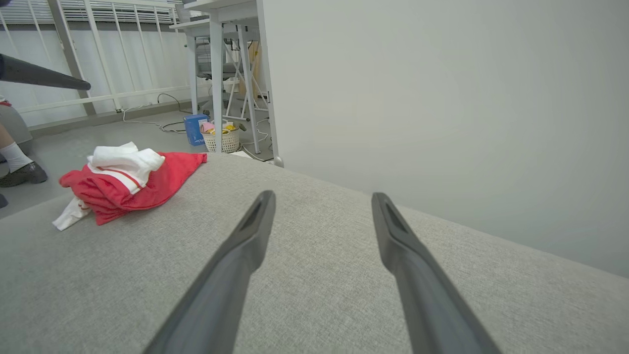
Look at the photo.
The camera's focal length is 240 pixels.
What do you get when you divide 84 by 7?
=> Dividing 84 by 7 gives 12.
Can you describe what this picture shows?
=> Two grey gripper fingers reach over a light grey surface with crumpled red and white fabric on the left, a plain pale panel on the right, and a room with a desk and a basket in the background.
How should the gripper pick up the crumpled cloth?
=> Pinch a raised fold and lift
Find the depth of the point at 323,20. Roughly is fine. Reply in plain English.
=> It's 54 centimeters away.
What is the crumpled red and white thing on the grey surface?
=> A piece of fabric, possibly clothing
